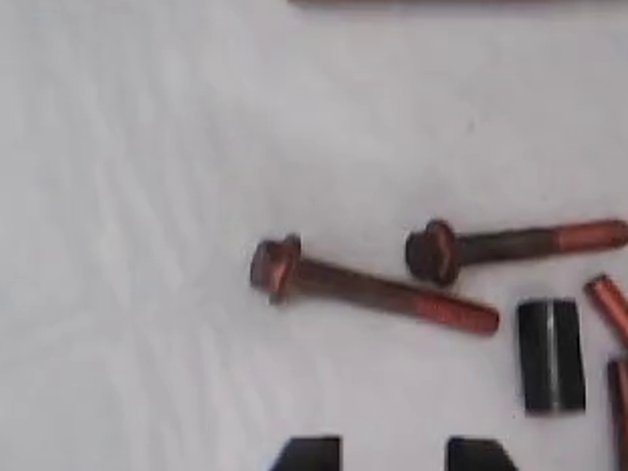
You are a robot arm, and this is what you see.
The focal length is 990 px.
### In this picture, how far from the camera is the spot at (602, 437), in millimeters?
Approx. 299 mm.

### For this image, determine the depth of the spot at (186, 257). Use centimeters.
Approx. 28.3 cm.

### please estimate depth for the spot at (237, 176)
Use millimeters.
Approx. 295 mm.

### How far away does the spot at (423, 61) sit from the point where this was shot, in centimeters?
Approx. 32.7 cm.

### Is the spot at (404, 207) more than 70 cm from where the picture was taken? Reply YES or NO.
NO.

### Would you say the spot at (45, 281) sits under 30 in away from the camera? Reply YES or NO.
YES.

